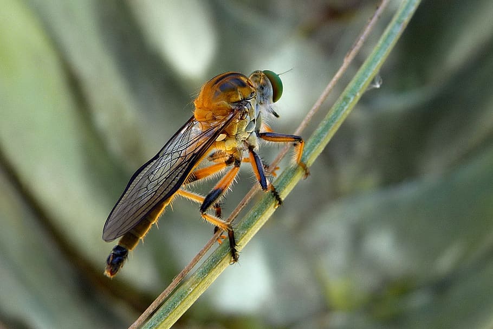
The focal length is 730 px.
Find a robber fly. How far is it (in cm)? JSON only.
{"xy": [196, 143], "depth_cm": 6.0}
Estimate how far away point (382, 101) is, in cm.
5.8
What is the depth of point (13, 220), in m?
0.051
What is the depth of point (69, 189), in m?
0.053
